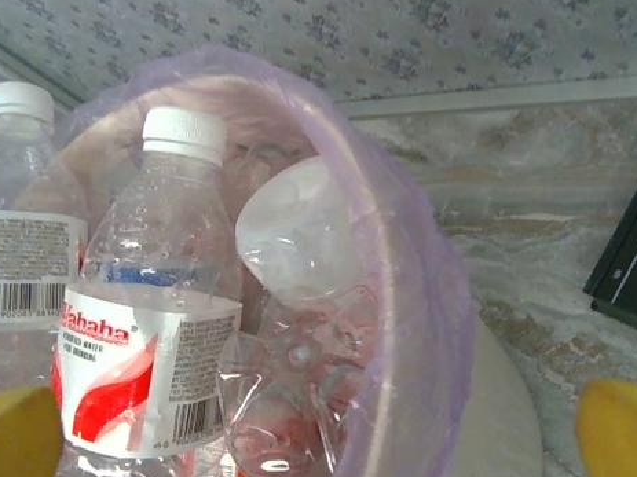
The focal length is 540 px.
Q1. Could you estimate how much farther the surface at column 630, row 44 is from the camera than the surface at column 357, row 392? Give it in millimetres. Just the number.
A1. 295

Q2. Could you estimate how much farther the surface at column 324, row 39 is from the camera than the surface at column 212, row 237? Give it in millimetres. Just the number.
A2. 334

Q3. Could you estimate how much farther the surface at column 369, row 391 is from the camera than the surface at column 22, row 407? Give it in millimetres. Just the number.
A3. 53

